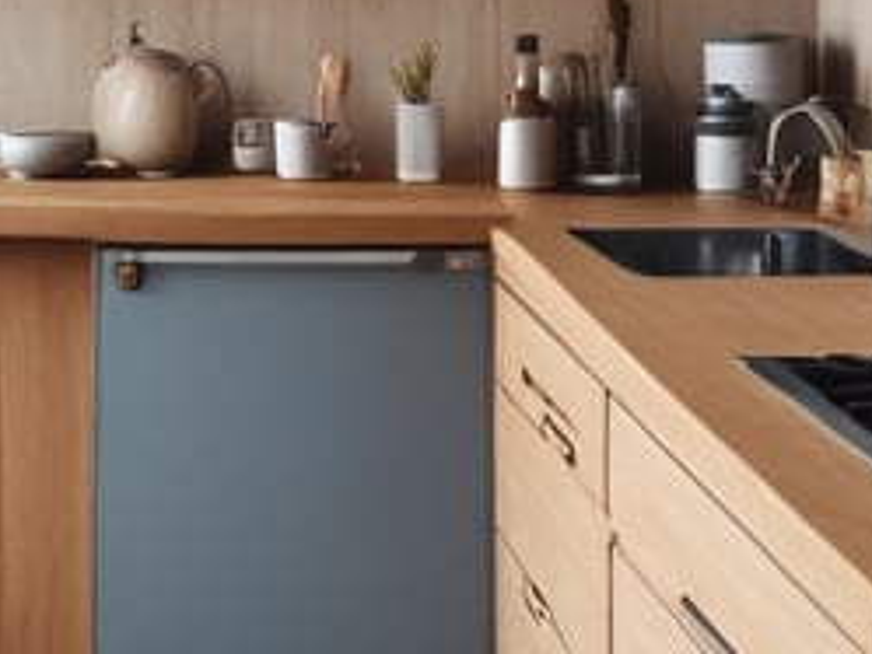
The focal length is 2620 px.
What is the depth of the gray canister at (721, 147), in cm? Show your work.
Endpoints: (725, 83), (725, 196)
Actual size ≈ 18.8 cm
Size in the image = 196 − 83 = 113 px
Distance = focal length × actual size / size in the image = 2620 × 18.8 / 113 = 435.9 cm
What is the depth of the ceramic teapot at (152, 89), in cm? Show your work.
Endpoints: (182, 53), (125, 168)
Actual size ≈ 22.1 cm
Size in the image = √((182 − 125)² + (168 − 53)²) = 128 px
Distance = focal length × actual size / size in the image = 2620 × 22.1 / 128 = 452.4 cm
